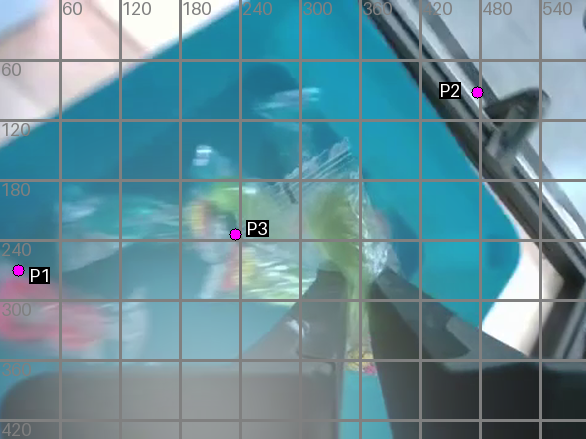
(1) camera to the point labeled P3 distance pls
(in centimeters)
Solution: 20.9cm
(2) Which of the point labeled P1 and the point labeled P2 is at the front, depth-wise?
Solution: The point labeled P1
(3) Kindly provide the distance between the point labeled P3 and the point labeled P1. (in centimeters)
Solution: 9.2cm
